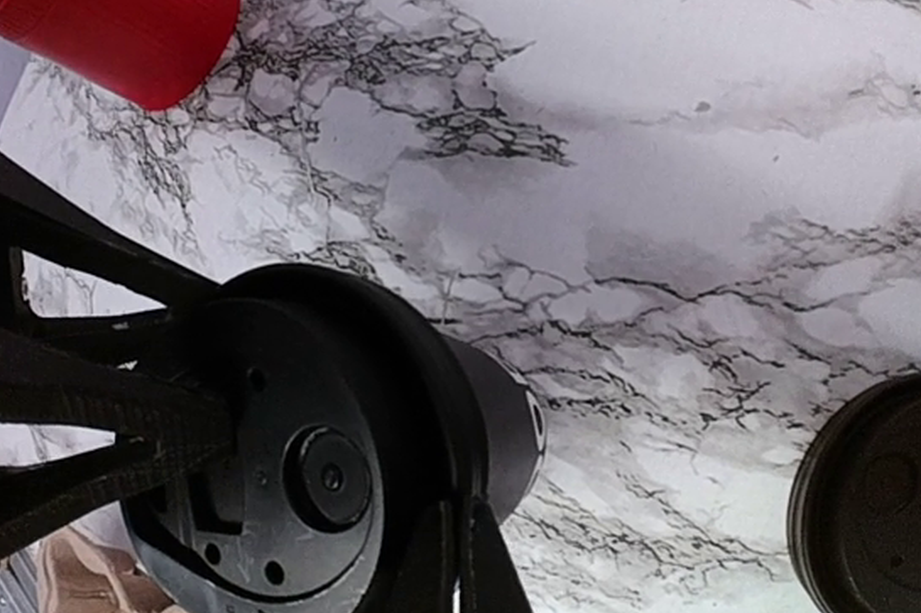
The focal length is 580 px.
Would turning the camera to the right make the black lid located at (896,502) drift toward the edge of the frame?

no

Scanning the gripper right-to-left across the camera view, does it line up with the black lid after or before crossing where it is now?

before

